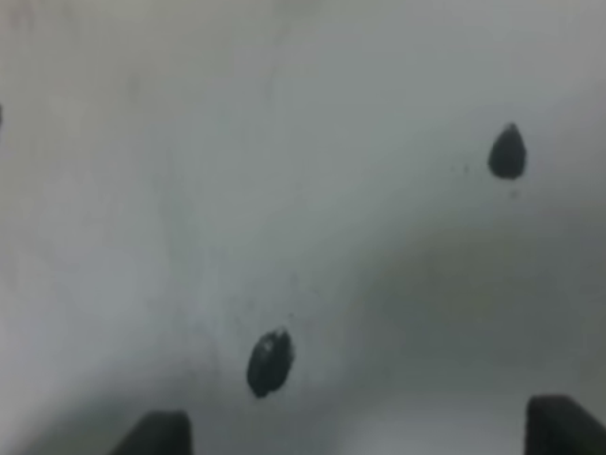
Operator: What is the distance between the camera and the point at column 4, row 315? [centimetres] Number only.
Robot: 18.5
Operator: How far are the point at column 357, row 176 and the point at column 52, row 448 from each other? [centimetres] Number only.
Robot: 9.1
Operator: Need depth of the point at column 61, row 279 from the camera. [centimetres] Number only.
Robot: 18.5
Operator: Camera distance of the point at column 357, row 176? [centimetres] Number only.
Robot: 18.5
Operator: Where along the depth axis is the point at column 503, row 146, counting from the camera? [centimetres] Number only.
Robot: 18.6
